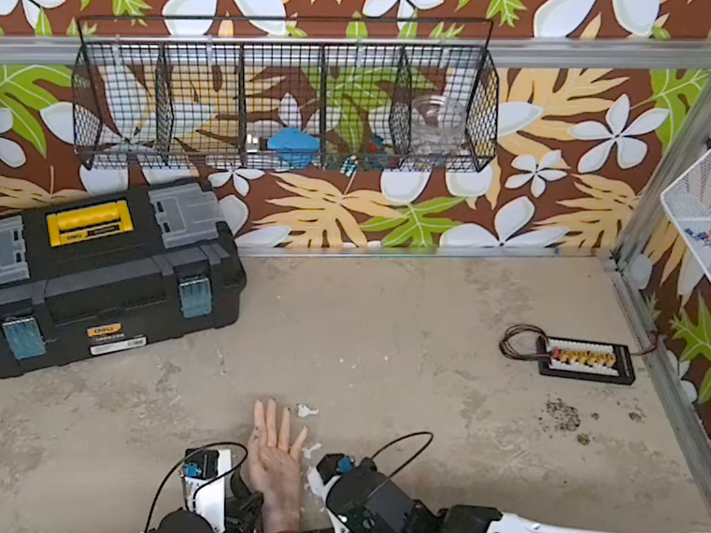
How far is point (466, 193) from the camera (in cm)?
117.2
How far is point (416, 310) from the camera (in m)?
1.159
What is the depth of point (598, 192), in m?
1.177
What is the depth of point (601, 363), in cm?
107.0
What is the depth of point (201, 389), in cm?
105.6
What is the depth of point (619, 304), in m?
1.190
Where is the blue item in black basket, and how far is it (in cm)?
(296, 148), 95.8 cm
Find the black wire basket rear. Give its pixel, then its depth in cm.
(205, 94), 99.2 cm
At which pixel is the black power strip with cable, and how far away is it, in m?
(587, 360), 1.070 m
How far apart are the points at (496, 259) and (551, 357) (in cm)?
24.4
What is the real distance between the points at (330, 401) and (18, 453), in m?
0.462
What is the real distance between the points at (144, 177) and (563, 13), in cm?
66.7
